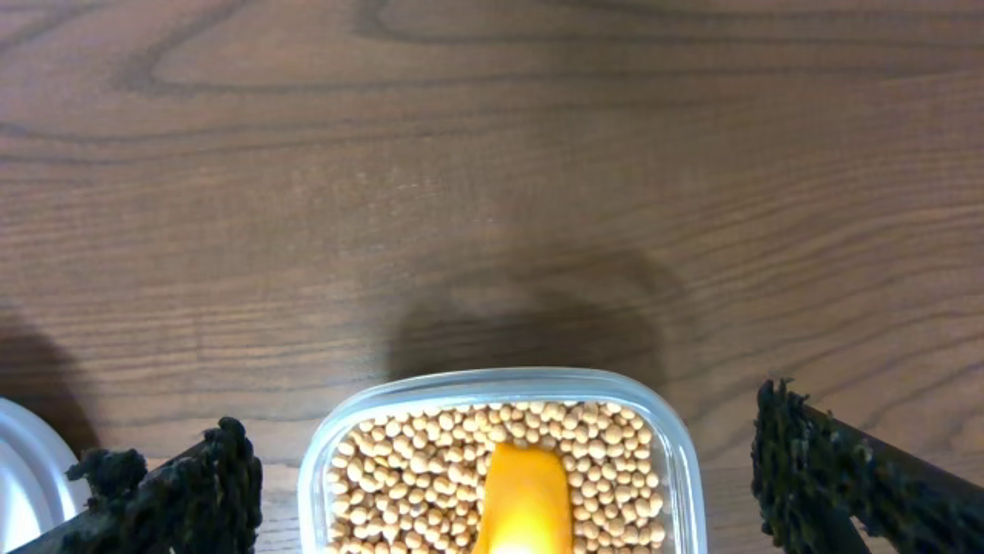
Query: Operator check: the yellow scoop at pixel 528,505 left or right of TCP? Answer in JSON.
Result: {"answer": "right"}
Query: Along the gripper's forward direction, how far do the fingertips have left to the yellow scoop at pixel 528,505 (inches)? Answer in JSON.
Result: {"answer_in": 2.6}
